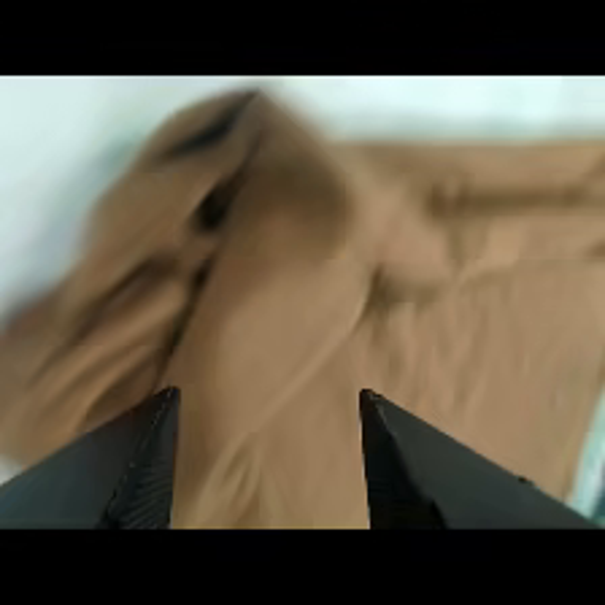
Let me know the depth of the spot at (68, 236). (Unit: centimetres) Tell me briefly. It's roughly 23.0 centimetres from the lens.
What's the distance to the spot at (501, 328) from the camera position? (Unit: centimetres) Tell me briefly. It's about 45.4 centimetres away.
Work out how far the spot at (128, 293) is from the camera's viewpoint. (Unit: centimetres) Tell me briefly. It's roughly 25.5 centimetres from the lens.
